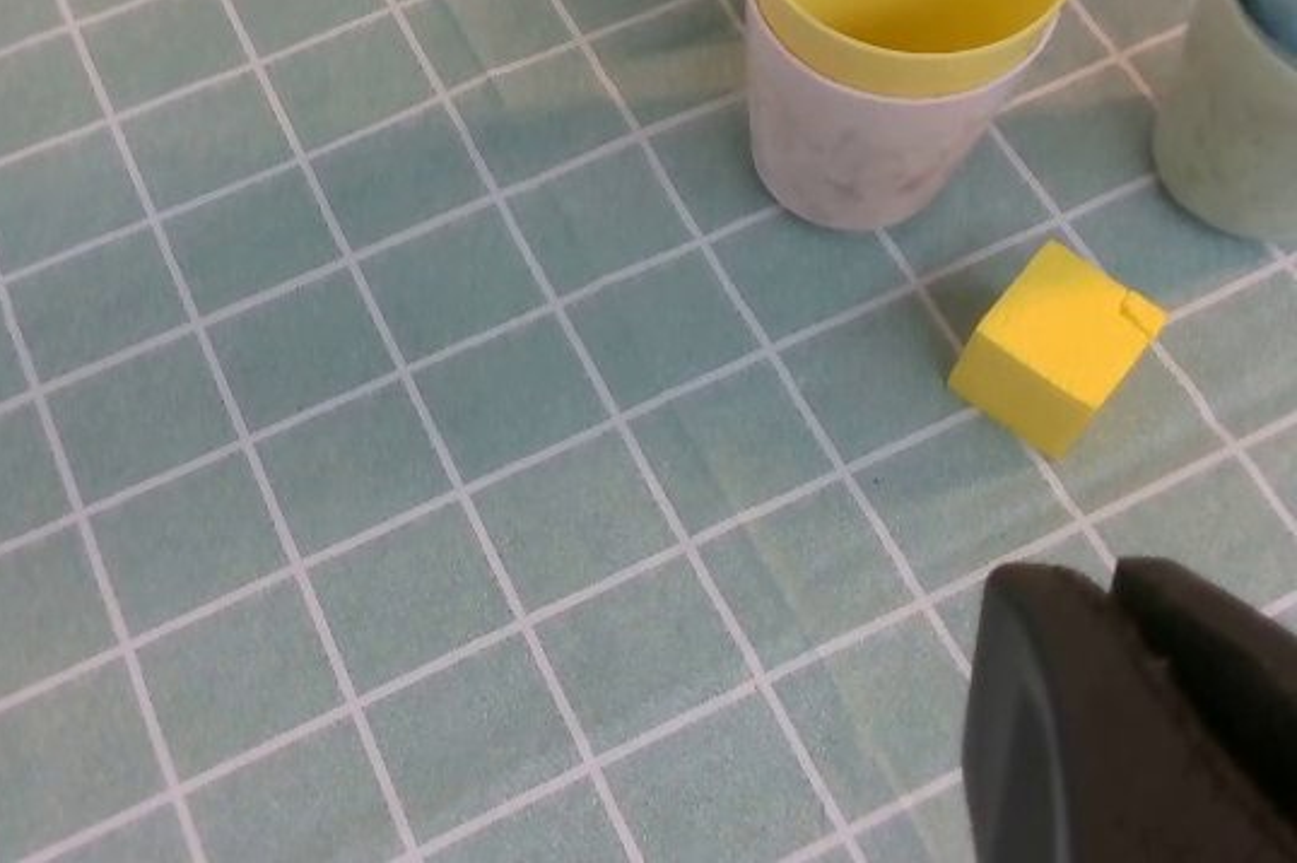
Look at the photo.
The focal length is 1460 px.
Looking at the picture, what's the actual width of the yellow cube located at column 1069, row 331 in mm? Format: JSON Answer: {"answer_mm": 34}
